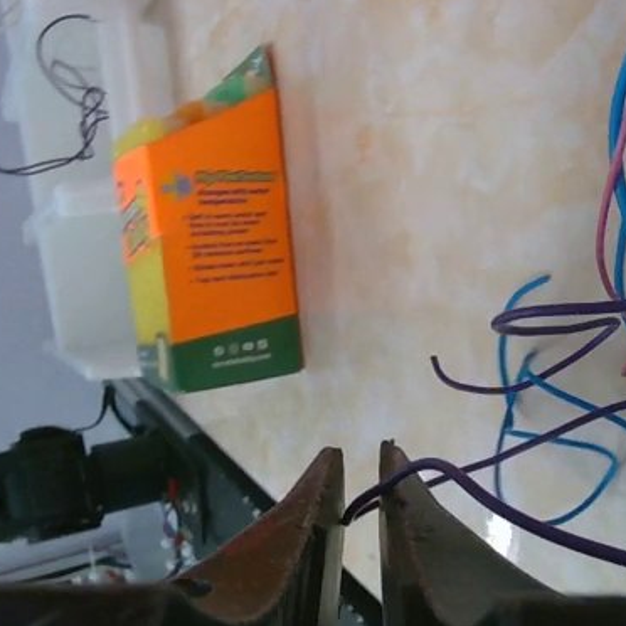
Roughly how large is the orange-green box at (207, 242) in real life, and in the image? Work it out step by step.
Actual size ≈ 12.0 cm
Endpoints: (194, 124), (224, 385)
Apparent size = √((224 - 194)² + (385 - 124)²) = 263 px
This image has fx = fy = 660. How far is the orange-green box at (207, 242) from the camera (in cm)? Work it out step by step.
Distance = focal length · actual size / apparent size = 660 · 12.0 / 263 = 30.1 cm
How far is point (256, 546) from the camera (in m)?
0.09
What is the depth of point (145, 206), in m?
0.30
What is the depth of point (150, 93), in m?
0.42
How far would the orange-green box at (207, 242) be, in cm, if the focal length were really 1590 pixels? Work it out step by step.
Distance = focal length · actual size / apparent size = 1590 · 12.0 / 263 = 72.5 cm
